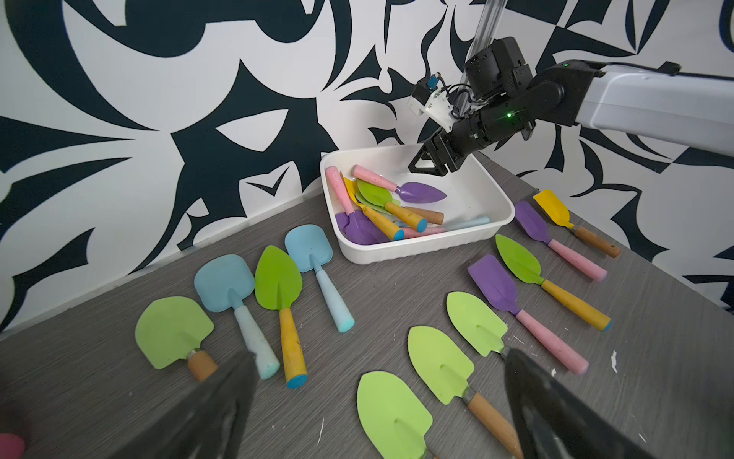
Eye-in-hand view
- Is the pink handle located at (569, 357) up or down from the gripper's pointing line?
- down
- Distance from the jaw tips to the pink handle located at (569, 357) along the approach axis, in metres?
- 0.183 metres
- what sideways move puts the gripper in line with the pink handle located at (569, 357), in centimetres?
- 28.0 centimetres right
